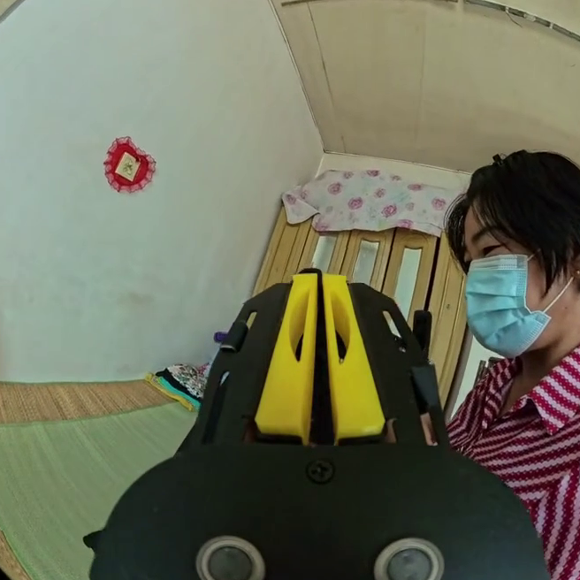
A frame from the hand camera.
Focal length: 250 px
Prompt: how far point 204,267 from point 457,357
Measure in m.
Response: approximately 1.93 m

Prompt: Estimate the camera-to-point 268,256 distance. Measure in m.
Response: approximately 2.26 m

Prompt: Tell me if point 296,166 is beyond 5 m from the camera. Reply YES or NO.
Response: NO

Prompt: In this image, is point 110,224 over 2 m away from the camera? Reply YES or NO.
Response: NO

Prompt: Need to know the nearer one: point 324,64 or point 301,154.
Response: point 324,64

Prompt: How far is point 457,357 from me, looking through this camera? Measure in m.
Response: approximately 1.52 m

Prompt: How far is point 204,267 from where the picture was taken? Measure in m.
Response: approximately 1.67 m

